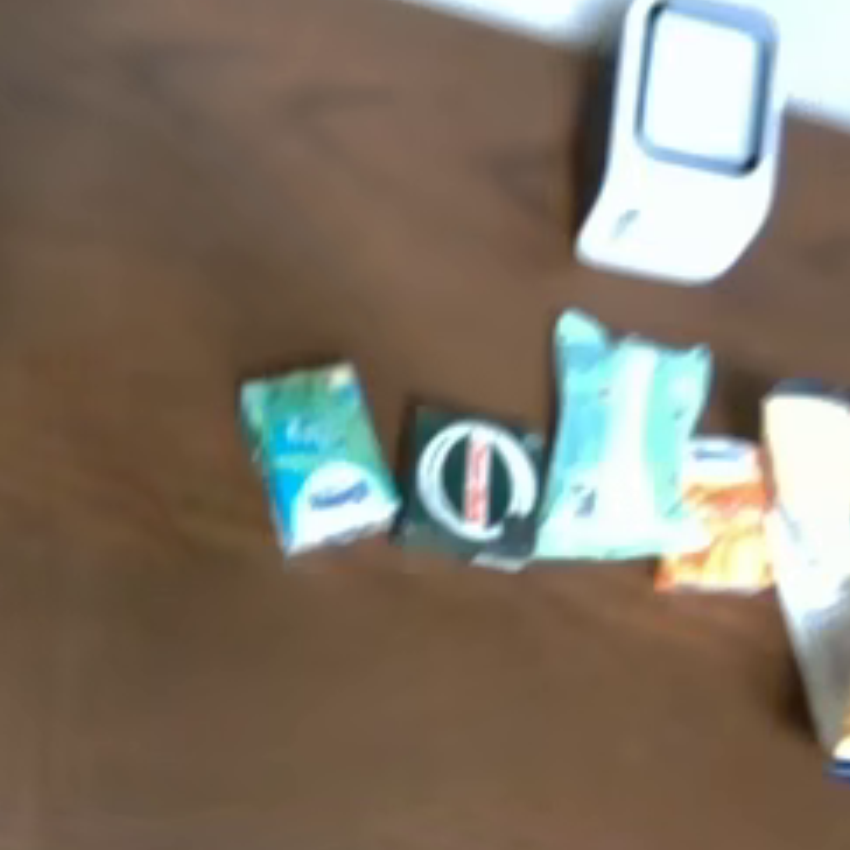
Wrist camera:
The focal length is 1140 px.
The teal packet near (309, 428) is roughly 5.2 centimeters across.
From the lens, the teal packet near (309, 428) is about 49.9 centimeters away.
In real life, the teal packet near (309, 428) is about 7.8 centimeters long.
